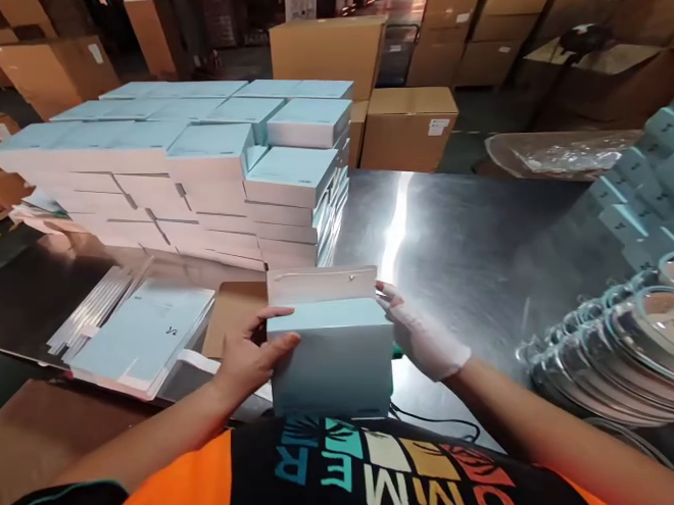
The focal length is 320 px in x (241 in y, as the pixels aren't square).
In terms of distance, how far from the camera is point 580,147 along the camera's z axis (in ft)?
6.347

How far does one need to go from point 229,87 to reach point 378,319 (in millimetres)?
872

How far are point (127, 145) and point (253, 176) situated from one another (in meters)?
0.257

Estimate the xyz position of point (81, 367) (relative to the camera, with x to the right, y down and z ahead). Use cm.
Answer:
(-54.9, 33.4, 61.8)

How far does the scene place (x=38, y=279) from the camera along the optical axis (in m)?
1.077

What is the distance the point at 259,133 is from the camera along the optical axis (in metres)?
0.648

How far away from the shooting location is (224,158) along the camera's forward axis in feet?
1.664

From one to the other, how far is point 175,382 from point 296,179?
0.646 metres

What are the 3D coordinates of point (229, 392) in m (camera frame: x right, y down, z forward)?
(-0.115, 0.195, 0.337)

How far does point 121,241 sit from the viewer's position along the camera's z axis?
0.891m

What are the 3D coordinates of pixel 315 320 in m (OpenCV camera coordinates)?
(-0.027, 0.099, 0.370)

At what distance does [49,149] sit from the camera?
52.0cm

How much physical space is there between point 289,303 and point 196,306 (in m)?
0.450

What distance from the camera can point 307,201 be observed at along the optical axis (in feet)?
1.907

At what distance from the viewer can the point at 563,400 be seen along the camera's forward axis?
0.691m

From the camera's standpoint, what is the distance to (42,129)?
0.609 metres
